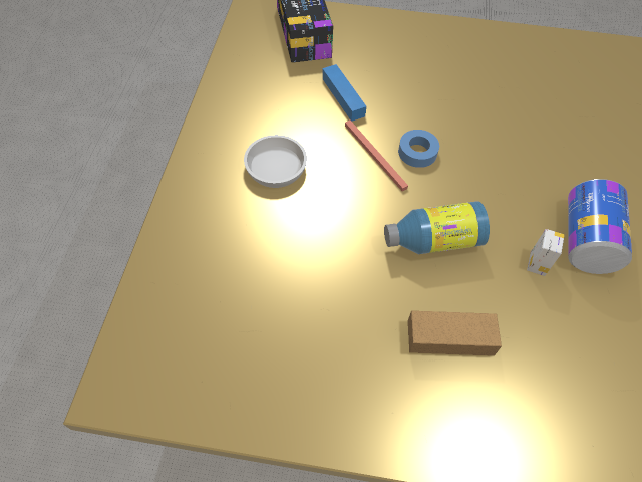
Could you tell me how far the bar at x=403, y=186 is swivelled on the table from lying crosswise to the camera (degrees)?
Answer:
58
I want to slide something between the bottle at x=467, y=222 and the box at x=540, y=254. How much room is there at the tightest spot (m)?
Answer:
0.063
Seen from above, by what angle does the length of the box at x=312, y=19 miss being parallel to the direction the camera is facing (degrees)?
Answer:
13
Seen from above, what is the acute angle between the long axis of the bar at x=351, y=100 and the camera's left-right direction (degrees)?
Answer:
65
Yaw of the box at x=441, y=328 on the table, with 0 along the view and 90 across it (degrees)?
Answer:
90
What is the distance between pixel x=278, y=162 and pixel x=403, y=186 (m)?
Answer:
0.191
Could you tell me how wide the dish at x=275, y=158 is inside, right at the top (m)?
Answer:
0.084
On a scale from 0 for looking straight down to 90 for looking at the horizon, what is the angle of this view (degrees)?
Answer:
32
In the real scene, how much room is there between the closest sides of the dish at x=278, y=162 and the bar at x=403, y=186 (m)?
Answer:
0.089
